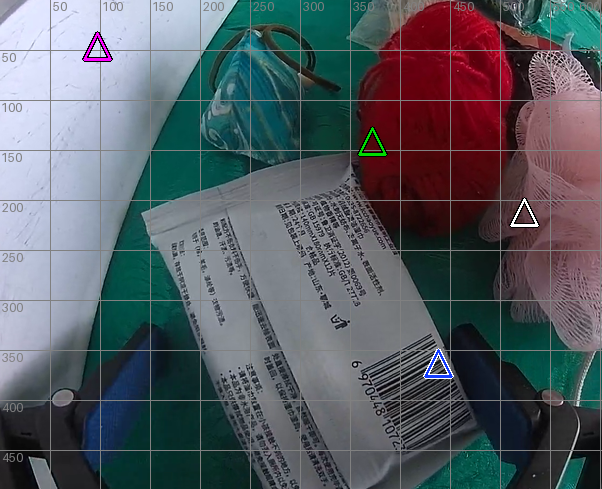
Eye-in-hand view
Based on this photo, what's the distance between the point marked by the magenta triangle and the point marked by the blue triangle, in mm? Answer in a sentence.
The vector from the point marked by the magenta triangle to the point marked by the blue triangle has a length of 164 mm.

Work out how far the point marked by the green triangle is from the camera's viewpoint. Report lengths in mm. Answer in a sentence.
The camera is separated from the point marked by the green triangle by 108 mm.

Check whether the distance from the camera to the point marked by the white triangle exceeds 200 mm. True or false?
false

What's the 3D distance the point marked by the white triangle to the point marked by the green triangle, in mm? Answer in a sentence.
As the crow flies, the point marked by the white triangle to the point marked by the green triangle is 59 mm.

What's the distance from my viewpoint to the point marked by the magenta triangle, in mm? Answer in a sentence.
The distance between the lens and the point marked by the magenta triangle is 89 mm.

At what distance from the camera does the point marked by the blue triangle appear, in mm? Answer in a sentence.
The z-distance from the camera to the point marked by the blue triangle is 95 mm.

